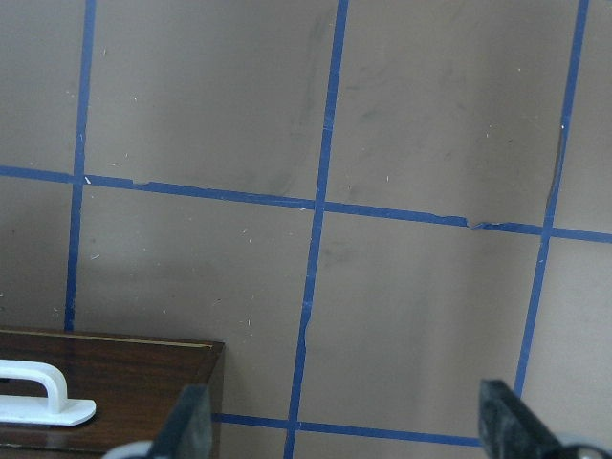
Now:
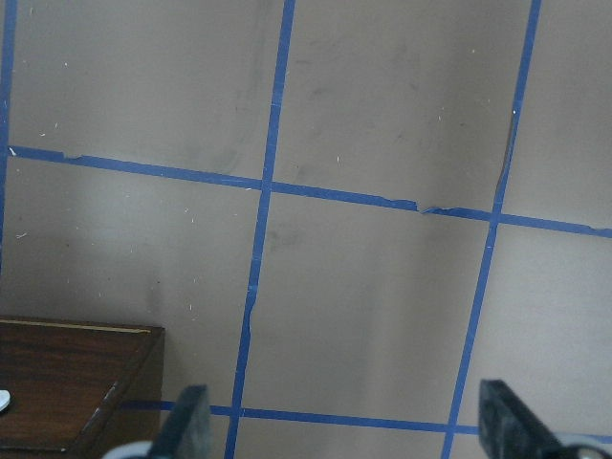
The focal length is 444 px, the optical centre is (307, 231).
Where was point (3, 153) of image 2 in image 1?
[79, 182]
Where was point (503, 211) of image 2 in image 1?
[554, 225]
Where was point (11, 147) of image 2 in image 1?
[87, 176]
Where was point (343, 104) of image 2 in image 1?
[392, 126]
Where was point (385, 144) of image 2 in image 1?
[434, 163]
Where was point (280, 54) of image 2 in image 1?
[331, 81]
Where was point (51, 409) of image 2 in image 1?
[133, 418]
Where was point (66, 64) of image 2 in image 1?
[135, 99]
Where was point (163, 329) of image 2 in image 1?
[223, 344]
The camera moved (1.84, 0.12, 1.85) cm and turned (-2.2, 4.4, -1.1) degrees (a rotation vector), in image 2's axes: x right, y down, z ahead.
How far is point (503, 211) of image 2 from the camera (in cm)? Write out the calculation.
Match in image 1: (554, 225)
Lens distortion: small
Corrected for the turn = (554, 225) rotated by (2.2, -4.4, 1.1) degrees = (512, 213)
Disparity in x = 512 - 503 = 9 px, too small to triangulate
Depth by eye: about 45.9 cm
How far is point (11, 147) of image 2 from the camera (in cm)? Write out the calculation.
Match in image 1: (87, 176)
Lens distortion: small
Corrected for the turn = (87, 176) rotated by (2.2, -4.4, 1.1) degrees = (43, 151)
Disparity in x = 43 - 11 = 32 px
Pixels from centre = 43 - 307 = -264 px
Depth = (focal length * move right - pixels from centre * move ahead) / disparity = (444 * 1.84 - (-264) * 1.85) / 32 = (816.96 - (-488.4)) / 32 = 1305.36 / 32 = 40.8 cm
